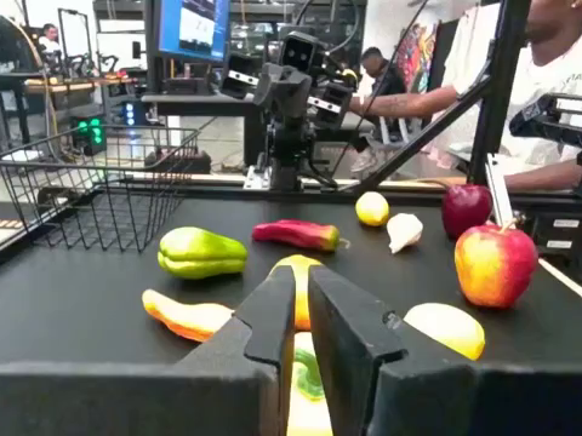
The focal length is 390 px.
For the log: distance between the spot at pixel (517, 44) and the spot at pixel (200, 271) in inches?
approx. 24.5 inches

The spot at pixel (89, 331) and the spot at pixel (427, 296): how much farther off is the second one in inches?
approx. 3.9 inches

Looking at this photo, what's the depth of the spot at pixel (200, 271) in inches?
approx. 17.1 inches

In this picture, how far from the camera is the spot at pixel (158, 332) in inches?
approx. 14.3 inches

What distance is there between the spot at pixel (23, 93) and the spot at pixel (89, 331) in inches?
approx. 182.9 inches

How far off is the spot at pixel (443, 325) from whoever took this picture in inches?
approx. 12.8 inches

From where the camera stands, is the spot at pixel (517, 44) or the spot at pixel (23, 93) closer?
the spot at pixel (517, 44)

